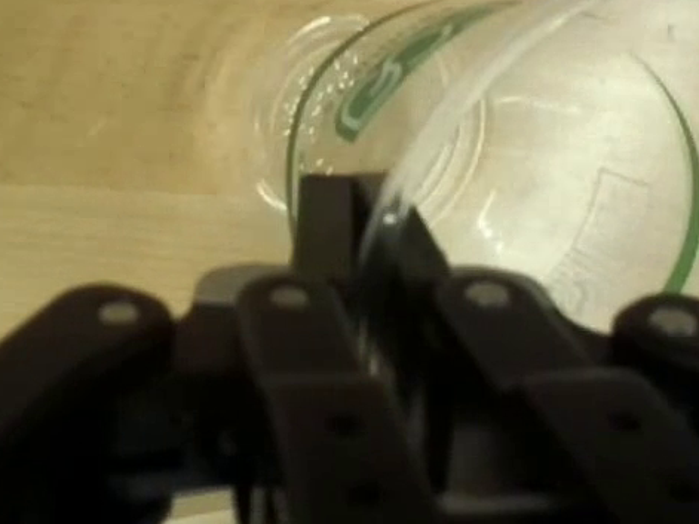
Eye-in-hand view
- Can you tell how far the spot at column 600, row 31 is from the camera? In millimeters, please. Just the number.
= 263
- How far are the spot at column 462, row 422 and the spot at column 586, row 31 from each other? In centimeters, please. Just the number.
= 16.1
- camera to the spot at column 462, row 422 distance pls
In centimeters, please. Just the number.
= 12.4
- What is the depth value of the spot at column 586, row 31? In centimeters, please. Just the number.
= 26.2
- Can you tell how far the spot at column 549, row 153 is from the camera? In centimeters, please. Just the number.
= 26.2
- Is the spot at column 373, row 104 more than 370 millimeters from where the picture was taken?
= no
